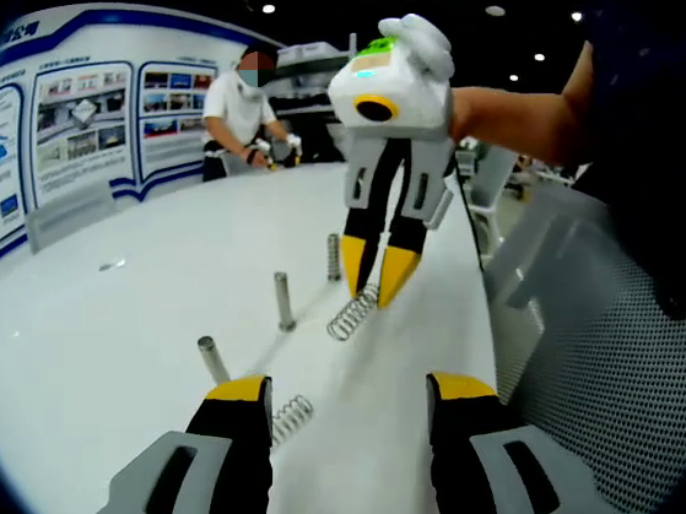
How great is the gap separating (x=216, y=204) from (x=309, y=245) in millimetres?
450

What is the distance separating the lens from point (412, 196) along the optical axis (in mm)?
170

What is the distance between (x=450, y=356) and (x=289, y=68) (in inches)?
117.03

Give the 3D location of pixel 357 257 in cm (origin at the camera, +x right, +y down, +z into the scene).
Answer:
(1.1, 0.0, 19.0)

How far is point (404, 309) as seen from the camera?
269mm

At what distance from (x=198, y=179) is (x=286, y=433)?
2680 millimetres

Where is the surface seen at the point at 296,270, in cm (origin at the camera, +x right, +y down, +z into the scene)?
(-6.2, 1.8, 34.5)

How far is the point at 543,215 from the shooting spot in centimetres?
25.1

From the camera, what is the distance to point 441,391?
85 millimetres

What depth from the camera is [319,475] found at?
0.12 metres

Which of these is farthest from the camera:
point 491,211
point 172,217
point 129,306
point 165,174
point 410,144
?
point 165,174

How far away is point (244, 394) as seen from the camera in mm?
84

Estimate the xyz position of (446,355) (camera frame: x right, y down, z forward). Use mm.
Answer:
(92, 87, 207)

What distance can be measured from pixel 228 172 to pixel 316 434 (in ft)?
4.89

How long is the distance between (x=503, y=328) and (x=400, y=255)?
0.608ft

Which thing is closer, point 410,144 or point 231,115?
point 410,144

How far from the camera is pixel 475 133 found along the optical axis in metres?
0.21

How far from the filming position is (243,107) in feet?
4.01

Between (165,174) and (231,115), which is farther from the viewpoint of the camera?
(165,174)

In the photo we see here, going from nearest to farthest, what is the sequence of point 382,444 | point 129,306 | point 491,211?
point 382,444
point 129,306
point 491,211

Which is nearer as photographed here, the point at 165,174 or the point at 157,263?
the point at 157,263

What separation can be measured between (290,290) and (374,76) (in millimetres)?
243

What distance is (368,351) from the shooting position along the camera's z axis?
0.707ft
